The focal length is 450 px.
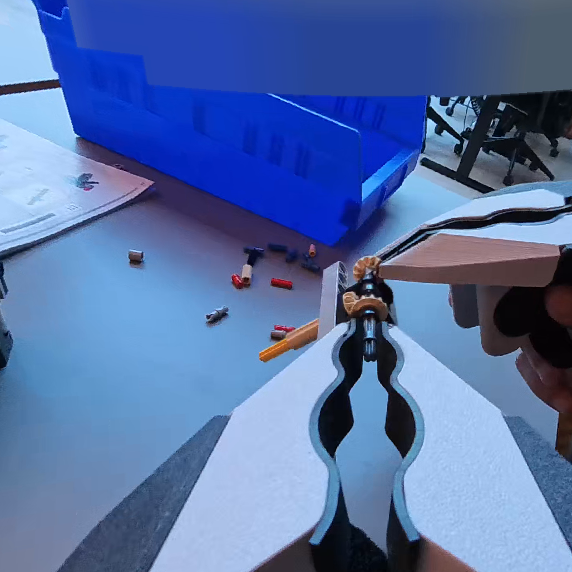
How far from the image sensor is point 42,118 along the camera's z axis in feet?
1.694

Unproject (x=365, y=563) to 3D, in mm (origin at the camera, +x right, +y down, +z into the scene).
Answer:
(35, 126, 182)

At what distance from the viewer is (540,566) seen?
0.176 feet

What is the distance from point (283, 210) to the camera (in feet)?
1.386

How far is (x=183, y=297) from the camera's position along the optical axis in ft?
1.079

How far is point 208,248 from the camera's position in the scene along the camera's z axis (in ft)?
1.252

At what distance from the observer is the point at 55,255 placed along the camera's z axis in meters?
0.345

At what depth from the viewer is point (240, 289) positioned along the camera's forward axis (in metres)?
0.345

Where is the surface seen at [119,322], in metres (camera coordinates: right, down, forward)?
(-0.098, 0.026, 0.300)

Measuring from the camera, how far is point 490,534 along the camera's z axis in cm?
6.0

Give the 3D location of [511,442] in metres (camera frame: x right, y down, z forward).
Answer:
(0.044, 0.030, 0.078)

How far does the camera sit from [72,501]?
202 mm

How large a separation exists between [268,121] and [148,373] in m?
0.217
